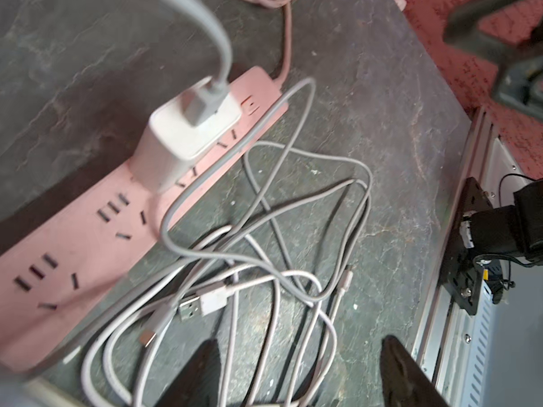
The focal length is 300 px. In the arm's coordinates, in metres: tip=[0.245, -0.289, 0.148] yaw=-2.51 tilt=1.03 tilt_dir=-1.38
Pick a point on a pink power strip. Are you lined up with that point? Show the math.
Pink power strip: at (81, 267)
Where the gripper would land if lowered straight down: (180, 338)
Error right in the image ≈ -0.062 m
Error up in the image ≈ 0.033 m
Image right, in the arm's axes = (cos(yaw), sin(yaw)) = (cos(-2.51), sin(-2.51)) = (-0.807, -0.590)
Image up, in the arm's axes = (-sin(yaw), cos(yaw)) = (0.590, -0.807)
Move = error right × image right + error up × image up = -0.062 × (-0.807, -0.590) + 0.033 × (0.590, -0.807) = (0.070, 0.010) m
New position = tip + move = (0.245, -0.289) + (0.070, 0.010) = (0.315, -0.279) m
Length of the move = √(0.070² + 0.010²) = 0.071 m
Lined up (within 0.02 m)? 0.071 ≥ 0.02, so no
